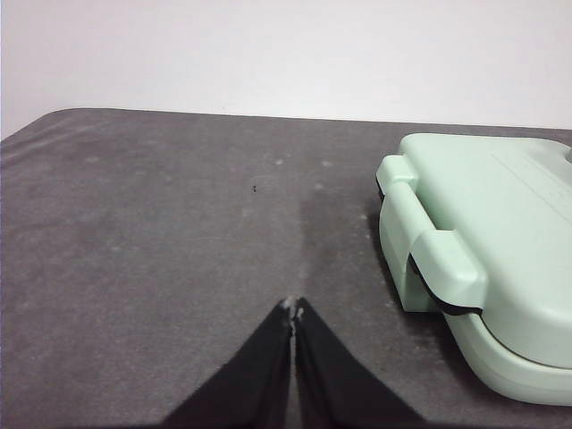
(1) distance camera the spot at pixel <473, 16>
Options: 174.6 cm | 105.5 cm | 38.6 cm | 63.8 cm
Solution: 63.8 cm
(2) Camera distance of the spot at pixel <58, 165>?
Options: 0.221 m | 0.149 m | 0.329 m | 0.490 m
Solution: 0.490 m
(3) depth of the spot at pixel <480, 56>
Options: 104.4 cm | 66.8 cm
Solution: 66.8 cm
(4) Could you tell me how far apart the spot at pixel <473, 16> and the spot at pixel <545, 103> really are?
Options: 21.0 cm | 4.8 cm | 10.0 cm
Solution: 21.0 cm
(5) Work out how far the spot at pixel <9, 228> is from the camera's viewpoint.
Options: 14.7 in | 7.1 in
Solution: 14.7 in
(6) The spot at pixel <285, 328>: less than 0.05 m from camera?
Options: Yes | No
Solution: No
